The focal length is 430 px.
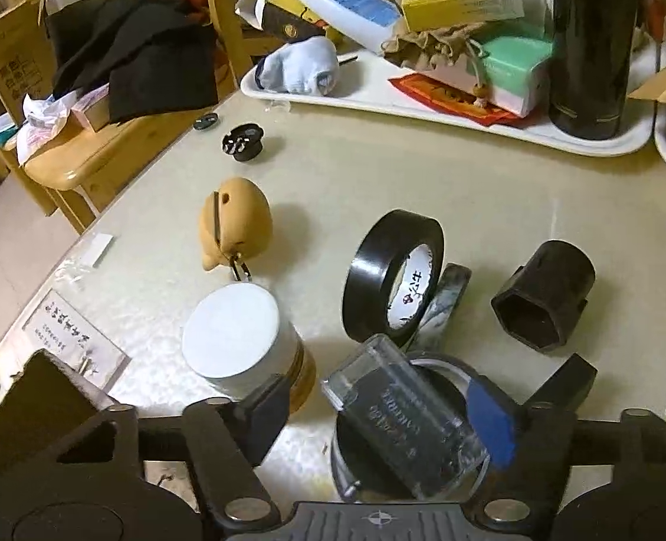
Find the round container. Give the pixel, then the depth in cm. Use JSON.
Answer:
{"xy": [366, 450], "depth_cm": 16.5}

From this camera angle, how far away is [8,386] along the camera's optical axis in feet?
1.033

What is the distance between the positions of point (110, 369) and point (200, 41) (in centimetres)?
59.1

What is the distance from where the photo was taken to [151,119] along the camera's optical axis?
0.641 metres

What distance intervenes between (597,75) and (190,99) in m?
0.596

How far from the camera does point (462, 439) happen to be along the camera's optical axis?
0.162m

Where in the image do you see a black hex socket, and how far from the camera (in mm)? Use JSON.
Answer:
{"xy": [547, 296], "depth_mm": 195}

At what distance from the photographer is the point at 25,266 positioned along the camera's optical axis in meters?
1.279

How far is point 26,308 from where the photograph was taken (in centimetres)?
37.2

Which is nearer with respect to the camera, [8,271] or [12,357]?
[12,357]

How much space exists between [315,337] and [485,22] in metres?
0.280

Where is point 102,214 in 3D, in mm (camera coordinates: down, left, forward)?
(-61, 252, 432)

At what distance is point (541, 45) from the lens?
0.989 ft

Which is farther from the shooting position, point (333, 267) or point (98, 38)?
point (98, 38)

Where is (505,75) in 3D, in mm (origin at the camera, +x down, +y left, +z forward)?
(-154, -132, 304)

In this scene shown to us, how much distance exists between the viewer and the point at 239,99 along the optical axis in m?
0.494

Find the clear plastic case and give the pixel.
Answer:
[408, 429]

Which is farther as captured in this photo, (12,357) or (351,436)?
(12,357)

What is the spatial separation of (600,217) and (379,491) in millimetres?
229

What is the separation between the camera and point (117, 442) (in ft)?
0.238
